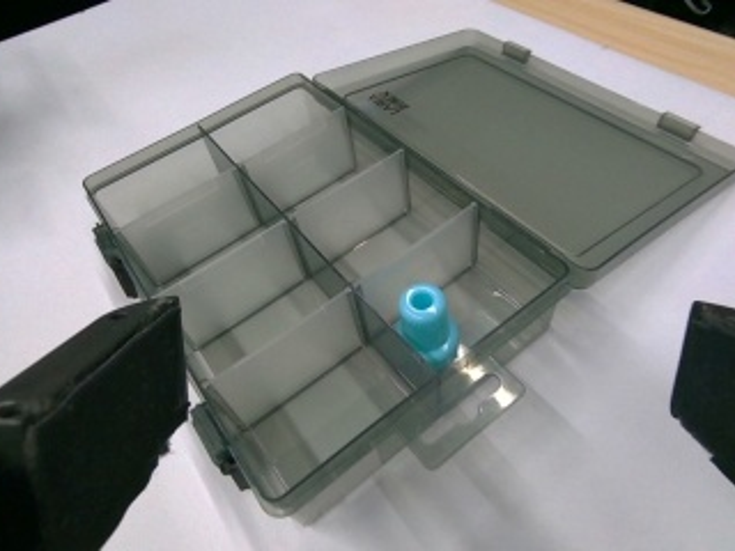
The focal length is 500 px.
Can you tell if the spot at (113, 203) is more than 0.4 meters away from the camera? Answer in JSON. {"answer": false}
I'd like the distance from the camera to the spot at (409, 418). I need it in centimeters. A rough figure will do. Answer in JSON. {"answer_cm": 16}
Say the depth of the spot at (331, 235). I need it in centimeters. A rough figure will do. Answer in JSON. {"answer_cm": 24}
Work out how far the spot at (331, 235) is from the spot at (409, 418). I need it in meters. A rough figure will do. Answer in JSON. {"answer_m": 0.11}
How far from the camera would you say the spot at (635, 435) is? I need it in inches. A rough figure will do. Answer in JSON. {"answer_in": 7}
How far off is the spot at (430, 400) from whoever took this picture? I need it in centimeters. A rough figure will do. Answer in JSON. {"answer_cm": 16}
